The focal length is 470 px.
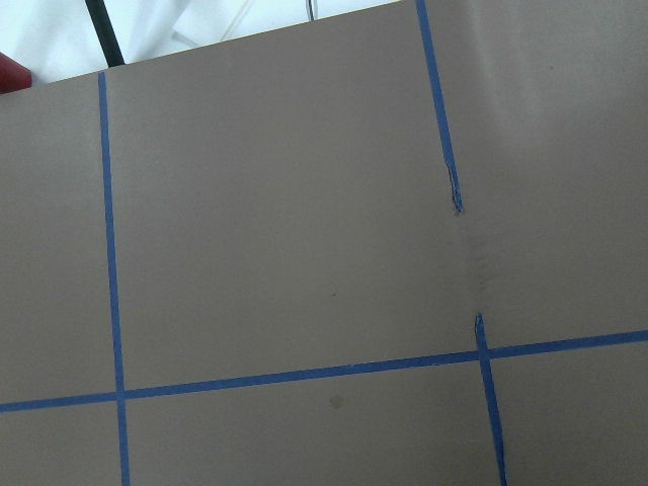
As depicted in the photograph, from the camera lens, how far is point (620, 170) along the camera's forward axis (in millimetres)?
472

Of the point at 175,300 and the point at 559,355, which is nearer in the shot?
the point at 559,355

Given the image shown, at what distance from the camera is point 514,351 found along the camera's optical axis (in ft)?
1.538

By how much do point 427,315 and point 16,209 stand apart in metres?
0.519

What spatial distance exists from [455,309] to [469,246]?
6.7 cm

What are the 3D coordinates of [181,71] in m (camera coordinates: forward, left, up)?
(0.574, 0.174, 0.213)

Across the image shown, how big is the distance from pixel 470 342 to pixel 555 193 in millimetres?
175

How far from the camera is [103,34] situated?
645 mm

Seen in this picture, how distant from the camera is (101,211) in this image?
1.869 feet

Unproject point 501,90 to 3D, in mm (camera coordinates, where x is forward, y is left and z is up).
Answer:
(503, -189, 166)

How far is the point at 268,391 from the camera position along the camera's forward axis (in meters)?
0.508

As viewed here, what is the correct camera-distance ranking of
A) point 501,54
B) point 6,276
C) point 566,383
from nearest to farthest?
1. point 566,383
2. point 501,54
3. point 6,276

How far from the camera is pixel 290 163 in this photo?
1.754ft

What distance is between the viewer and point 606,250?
46.5 centimetres

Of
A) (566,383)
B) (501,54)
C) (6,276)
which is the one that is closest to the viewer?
(566,383)

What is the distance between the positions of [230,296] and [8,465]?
0.338m

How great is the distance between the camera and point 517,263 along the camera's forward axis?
479 millimetres

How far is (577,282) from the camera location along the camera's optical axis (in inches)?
18.35

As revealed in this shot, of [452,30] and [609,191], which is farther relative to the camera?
[452,30]

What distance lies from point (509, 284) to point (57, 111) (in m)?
0.581

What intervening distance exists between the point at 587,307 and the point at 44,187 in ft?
2.089

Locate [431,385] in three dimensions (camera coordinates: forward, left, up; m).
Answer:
(0.479, -0.109, -0.142)
